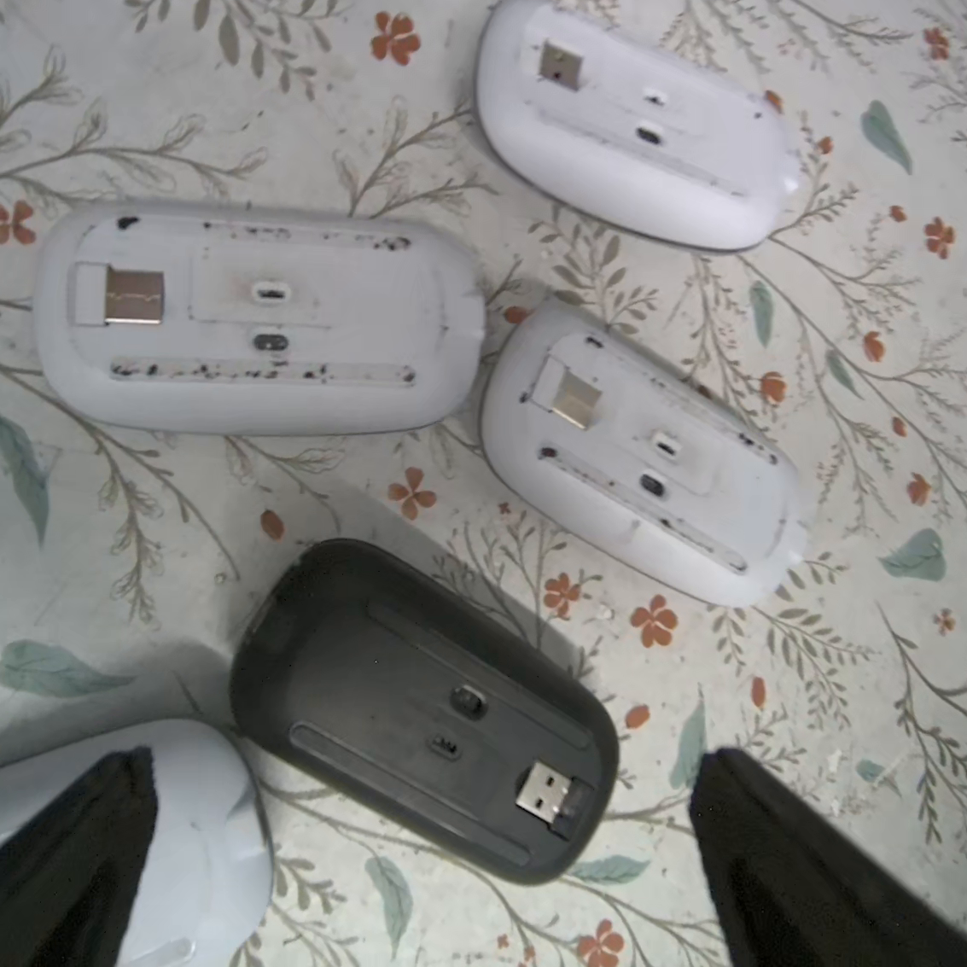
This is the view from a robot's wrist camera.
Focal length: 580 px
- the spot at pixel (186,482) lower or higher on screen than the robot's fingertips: Higher
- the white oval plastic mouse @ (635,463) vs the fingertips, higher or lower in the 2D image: Higher
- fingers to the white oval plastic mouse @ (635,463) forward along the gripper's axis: 8.5 centimetres
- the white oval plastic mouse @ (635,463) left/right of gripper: Right
